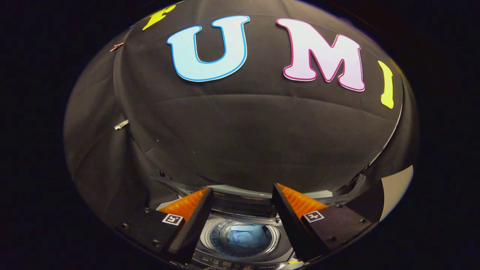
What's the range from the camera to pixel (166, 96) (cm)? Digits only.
40.9

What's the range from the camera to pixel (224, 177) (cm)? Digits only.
71.3

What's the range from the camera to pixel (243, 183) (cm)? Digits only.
73.4

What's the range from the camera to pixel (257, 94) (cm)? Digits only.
36.8

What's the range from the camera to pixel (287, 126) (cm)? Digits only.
42.6

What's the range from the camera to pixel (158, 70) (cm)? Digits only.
32.5

